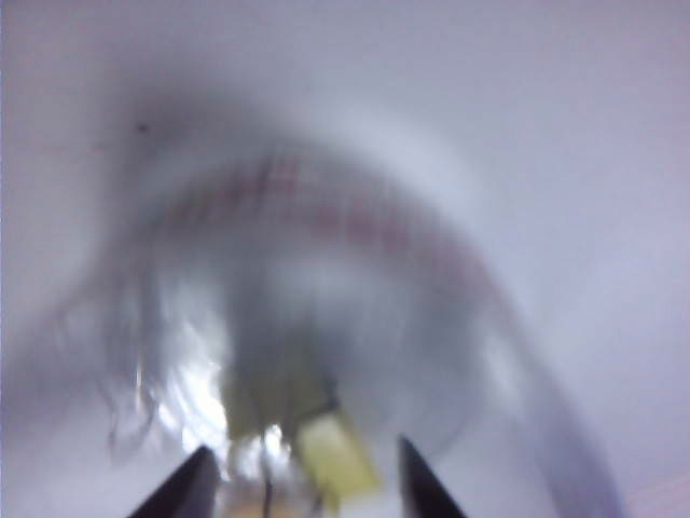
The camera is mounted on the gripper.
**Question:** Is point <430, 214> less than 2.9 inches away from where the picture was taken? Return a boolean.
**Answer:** False

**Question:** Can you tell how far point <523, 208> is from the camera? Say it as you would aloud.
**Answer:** Four inches.

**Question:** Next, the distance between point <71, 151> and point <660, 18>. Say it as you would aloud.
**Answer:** Four inches.

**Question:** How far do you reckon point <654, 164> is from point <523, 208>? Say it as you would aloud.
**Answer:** One inch.

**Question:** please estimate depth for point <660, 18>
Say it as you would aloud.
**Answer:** Three inches.

